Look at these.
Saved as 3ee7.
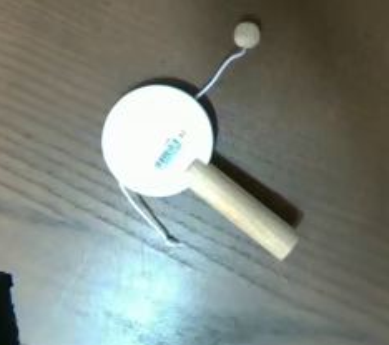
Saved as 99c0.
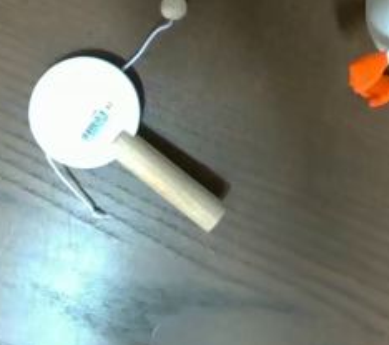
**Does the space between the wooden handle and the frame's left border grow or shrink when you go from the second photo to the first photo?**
grow

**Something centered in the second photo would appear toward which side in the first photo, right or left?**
right

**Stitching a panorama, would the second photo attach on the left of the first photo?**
no

